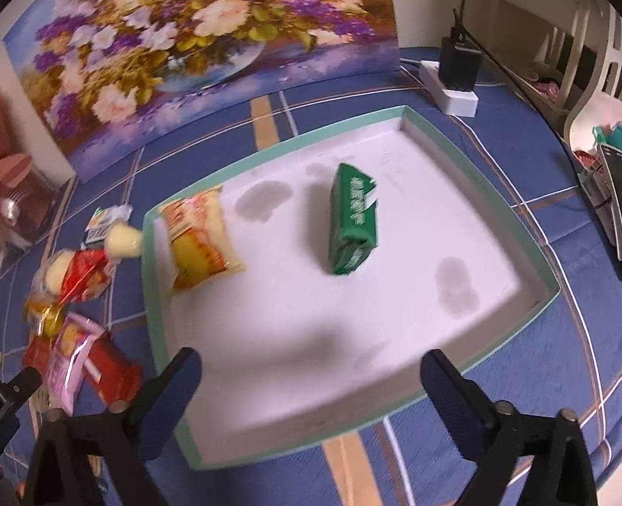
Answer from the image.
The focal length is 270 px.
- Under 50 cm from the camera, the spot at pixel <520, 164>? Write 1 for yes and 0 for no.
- 1
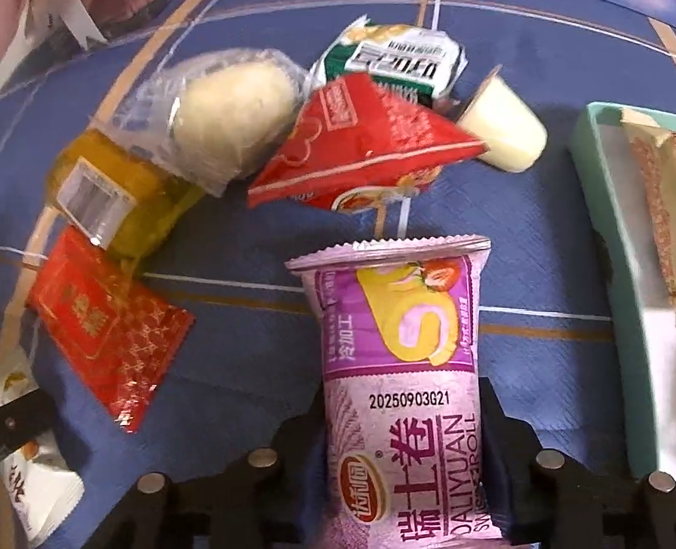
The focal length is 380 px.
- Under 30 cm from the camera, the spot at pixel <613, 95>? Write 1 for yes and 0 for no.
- 1
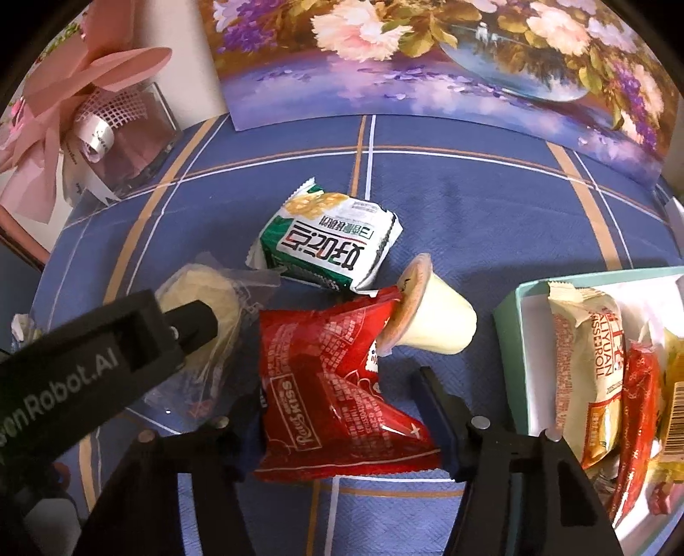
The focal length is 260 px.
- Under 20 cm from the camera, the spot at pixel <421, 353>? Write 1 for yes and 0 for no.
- 1
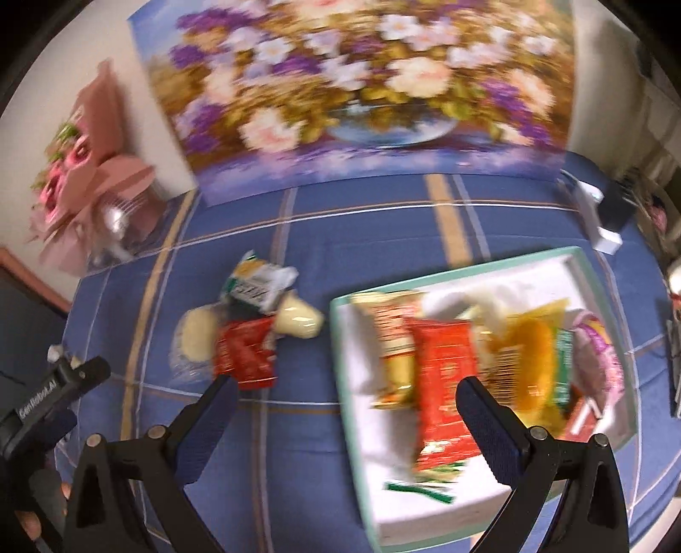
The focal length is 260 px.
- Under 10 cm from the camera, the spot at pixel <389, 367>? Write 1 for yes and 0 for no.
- 0
